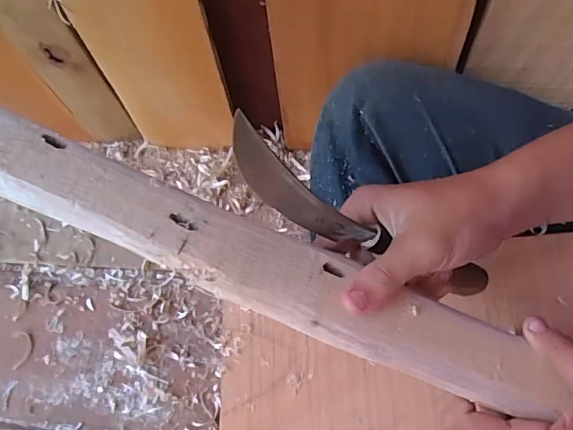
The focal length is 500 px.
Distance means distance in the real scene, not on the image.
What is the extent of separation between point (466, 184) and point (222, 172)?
1.232 ft

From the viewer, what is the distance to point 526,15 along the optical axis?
39.3cm

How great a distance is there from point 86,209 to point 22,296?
1.279 feet

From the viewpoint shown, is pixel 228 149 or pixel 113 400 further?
pixel 228 149

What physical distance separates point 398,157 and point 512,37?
15.2 cm

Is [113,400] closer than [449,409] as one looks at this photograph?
No

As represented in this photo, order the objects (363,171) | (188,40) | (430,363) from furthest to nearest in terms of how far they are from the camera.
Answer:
1. (188,40)
2. (363,171)
3. (430,363)

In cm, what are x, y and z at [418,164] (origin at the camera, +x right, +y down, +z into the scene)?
(10.6, -4.0, 39.5)

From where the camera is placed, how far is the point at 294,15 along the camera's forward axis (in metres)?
0.408

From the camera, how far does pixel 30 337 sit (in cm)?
57.0

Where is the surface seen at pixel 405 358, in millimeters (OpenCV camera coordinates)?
(62, 75, 261)

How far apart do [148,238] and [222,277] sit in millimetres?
42

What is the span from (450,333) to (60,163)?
8.81 inches

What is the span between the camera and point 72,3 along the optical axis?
0.419 meters

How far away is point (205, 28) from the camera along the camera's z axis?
1.412ft

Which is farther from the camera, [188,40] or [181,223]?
[188,40]

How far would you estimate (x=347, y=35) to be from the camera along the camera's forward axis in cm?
42.3

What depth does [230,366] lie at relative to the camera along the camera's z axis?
14.87 inches

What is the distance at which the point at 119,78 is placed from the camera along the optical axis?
50.8 centimetres

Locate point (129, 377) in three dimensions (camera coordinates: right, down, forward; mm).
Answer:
(-165, 171, 551)

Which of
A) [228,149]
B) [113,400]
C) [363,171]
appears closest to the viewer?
[363,171]

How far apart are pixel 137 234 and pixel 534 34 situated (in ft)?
1.196

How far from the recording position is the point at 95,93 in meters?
0.542
